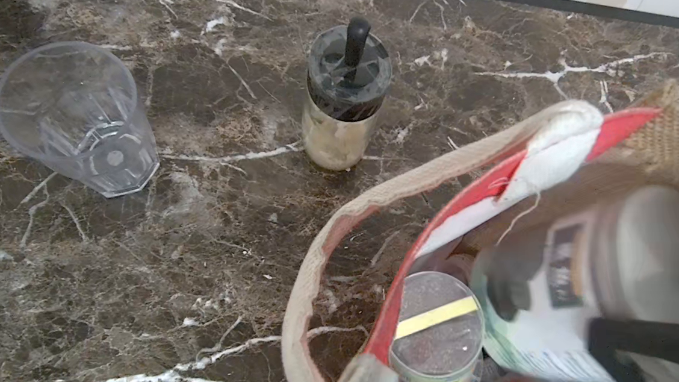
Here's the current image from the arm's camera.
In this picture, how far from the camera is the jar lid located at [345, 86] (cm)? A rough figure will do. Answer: 29 cm
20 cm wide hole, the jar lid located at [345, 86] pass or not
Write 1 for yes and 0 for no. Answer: 1
